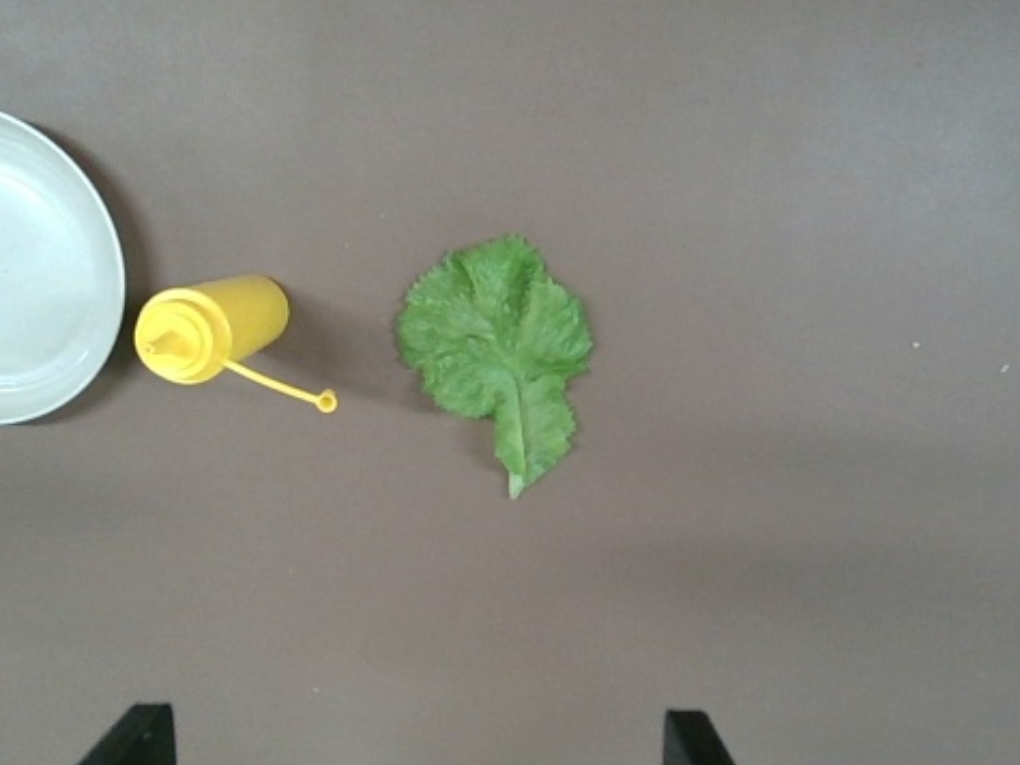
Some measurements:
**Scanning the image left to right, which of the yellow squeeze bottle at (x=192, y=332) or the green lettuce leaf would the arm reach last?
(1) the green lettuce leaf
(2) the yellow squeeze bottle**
(1) the green lettuce leaf

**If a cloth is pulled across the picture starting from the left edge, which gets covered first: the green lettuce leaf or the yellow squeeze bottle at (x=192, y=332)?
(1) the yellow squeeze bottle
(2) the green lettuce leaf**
(1) the yellow squeeze bottle

